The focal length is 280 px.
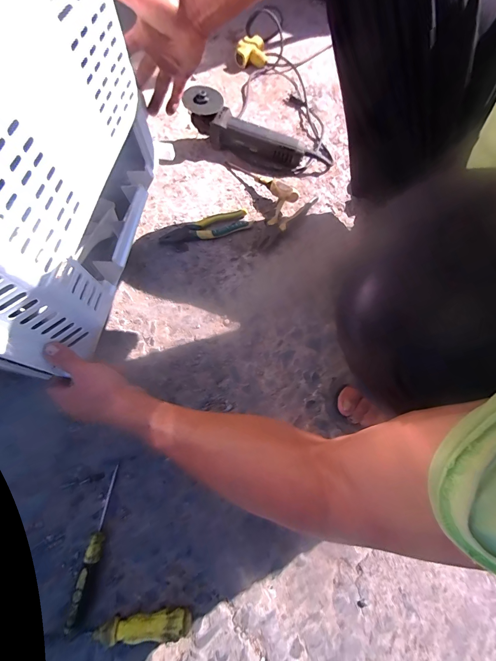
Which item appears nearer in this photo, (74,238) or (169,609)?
(74,238)

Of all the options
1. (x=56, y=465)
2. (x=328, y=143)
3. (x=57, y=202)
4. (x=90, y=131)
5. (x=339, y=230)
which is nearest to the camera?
(x=57, y=202)

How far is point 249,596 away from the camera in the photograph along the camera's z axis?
0.39 m

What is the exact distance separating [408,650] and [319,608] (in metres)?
0.12

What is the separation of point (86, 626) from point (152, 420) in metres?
0.31

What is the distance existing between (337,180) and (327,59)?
462 millimetres

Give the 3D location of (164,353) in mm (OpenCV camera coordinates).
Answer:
(-151, 42, 502)

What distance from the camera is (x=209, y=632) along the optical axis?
371mm

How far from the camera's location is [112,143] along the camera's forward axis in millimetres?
378

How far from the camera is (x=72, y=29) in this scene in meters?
0.29

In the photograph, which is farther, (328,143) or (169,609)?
(328,143)

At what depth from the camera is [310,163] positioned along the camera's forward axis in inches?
27.25

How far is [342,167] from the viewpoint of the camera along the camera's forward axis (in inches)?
27.77

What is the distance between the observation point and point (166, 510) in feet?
1.36

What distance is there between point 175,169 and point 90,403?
581 millimetres

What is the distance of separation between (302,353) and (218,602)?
386 millimetres

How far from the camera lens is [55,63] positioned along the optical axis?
288 millimetres

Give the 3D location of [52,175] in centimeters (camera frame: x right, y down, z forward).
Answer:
(-20.1, -16.0, 28.8)

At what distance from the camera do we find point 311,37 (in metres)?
0.89

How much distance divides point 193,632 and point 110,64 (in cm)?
74.0

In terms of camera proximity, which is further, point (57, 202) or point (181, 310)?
point (181, 310)

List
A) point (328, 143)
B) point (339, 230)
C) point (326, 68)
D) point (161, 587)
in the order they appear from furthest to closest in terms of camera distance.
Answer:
1. point (326, 68)
2. point (328, 143)
3. point (339, 230)
4. point (161, 587)

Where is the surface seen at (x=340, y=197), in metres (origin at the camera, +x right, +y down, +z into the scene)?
(0.221, -0.317, 0.666)
